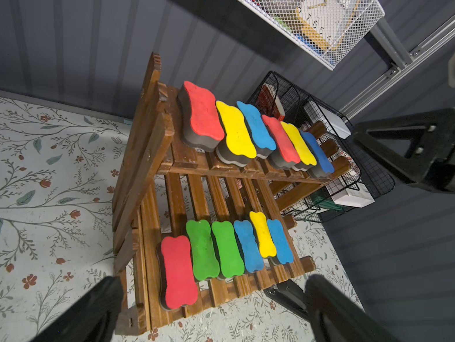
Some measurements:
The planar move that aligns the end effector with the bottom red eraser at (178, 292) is 33 millimeters left and 107 millimeters down.
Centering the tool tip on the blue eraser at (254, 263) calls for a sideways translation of 61 millimeters right.
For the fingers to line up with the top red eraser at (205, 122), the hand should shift 4 millimeters left.
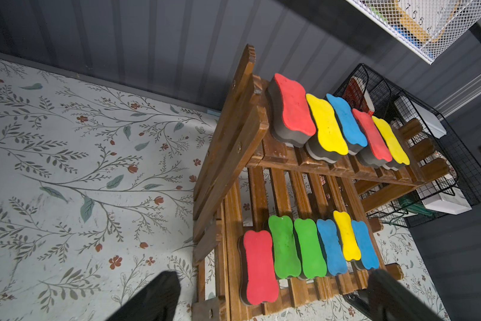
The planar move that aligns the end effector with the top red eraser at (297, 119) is 24 millimeters right and 43 millimeters up.
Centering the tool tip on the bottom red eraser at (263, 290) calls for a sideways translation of 7 millimeters left.
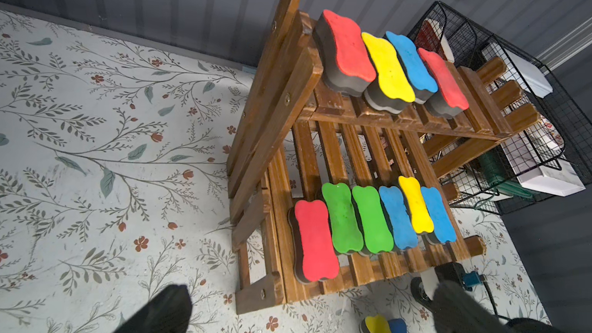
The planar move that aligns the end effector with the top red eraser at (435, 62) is 125 millimeters right and 46 millimeters up.
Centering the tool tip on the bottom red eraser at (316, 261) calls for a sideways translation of 8 millimeters right.
